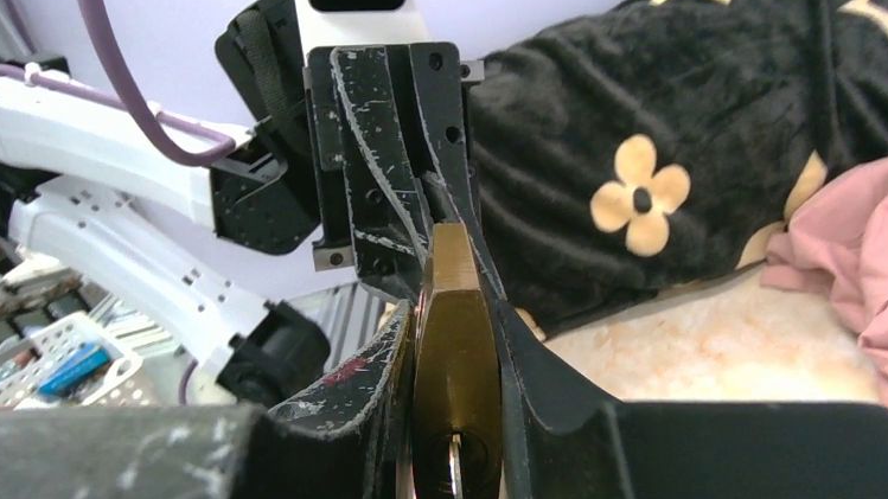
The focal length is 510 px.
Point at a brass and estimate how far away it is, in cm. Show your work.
Position in the image: (457, 375)
Edges: (415, 372), (498, 370)
Span in pixels = sqrt((498 - 415)^2 + (372 - 370)^2) = 83 px
Physical span: about 1.5 cm
Distance = focal length * physical span / span in pixels = 510 * 1.5 / 83 = 9.2 cm
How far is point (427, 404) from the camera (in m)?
0.09
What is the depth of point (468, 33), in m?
0.63
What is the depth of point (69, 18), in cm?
56.5
